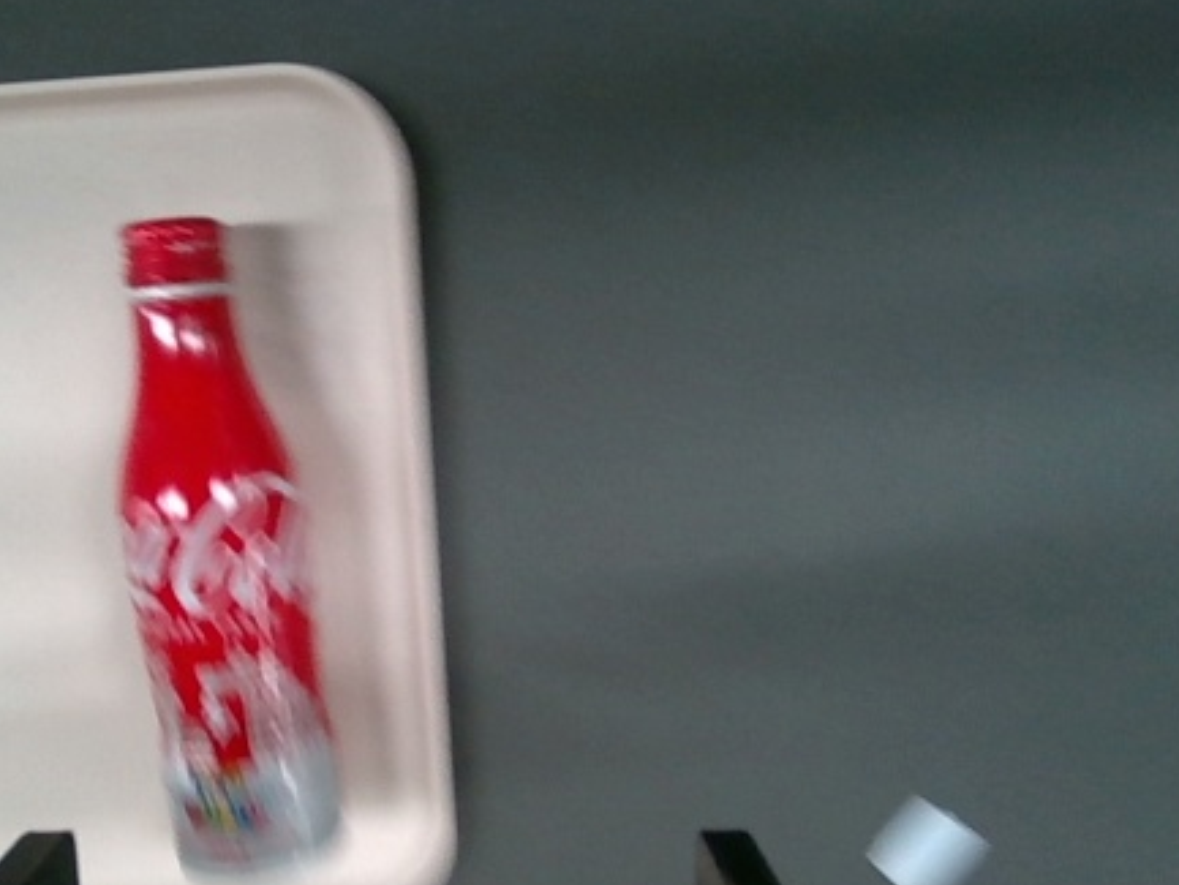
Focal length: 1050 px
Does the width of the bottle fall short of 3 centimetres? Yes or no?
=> No
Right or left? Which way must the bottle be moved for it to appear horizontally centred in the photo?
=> Right
